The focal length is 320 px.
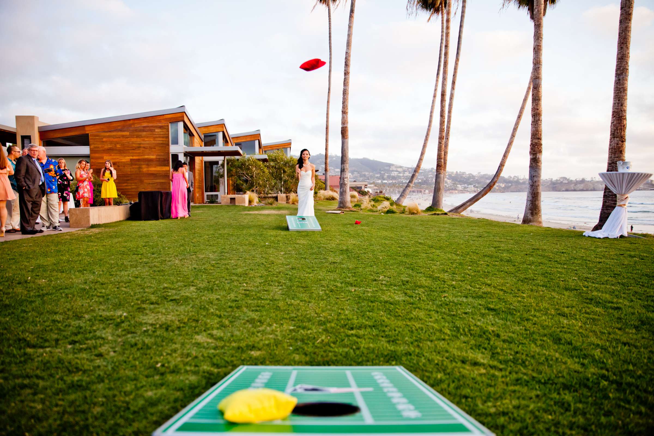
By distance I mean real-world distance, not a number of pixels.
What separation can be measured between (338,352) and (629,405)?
168 centimetres

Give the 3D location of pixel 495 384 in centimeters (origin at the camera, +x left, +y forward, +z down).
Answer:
(-102, 194, 101)

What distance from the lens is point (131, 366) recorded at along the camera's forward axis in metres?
2.07

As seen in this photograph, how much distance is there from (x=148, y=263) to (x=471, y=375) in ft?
14.8

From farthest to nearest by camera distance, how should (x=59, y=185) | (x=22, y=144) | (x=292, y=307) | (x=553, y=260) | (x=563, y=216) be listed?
(x=563, y=216) → (x=22, y=144) → (x=59, y=185) → (x=553, y=260) → (x=292, y=307)

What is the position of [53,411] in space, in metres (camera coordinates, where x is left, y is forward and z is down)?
(1.40, 1.63, 0.99)

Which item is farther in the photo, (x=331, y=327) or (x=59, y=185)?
(x=59, y=185)

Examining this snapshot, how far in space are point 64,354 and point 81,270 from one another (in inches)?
102

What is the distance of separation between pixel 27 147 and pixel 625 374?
10.2m

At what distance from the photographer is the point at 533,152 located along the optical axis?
1101 cm

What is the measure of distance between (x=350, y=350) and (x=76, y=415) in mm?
1588

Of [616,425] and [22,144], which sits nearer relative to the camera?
[616,425]

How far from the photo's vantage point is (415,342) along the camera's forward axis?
2459 mm

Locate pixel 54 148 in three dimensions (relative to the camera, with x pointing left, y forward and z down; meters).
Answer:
(15.50, 18.16, -3.96)

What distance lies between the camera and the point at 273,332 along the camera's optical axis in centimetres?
262

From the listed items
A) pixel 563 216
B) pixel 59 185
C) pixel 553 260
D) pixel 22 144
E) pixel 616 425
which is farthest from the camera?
pixel 563 216

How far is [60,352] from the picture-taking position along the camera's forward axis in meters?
2.23

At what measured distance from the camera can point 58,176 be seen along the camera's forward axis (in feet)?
28.7

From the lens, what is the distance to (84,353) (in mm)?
2230

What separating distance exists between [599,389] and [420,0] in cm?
2151

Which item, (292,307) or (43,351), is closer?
(43,351)

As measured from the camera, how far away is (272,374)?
1889 millimetres

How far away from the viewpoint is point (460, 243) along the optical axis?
689 centimetres
